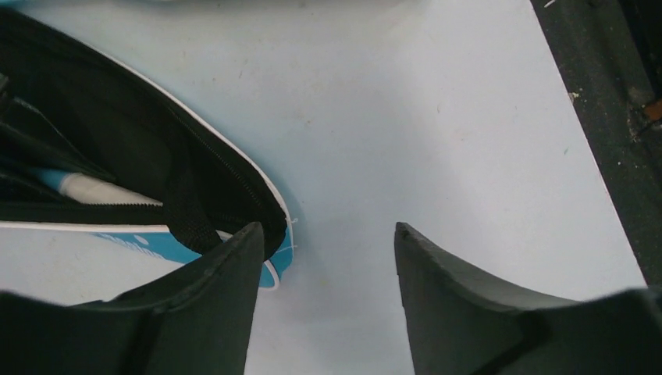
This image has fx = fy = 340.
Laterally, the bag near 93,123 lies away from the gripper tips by 0.175 metres left.
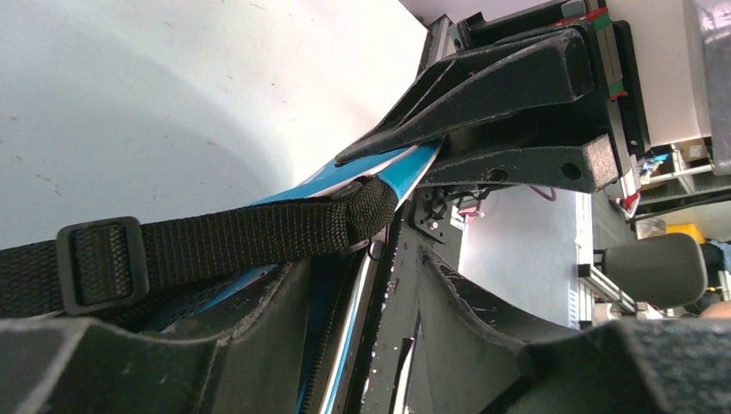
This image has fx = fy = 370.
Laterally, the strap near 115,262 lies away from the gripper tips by 0.067 metres left.
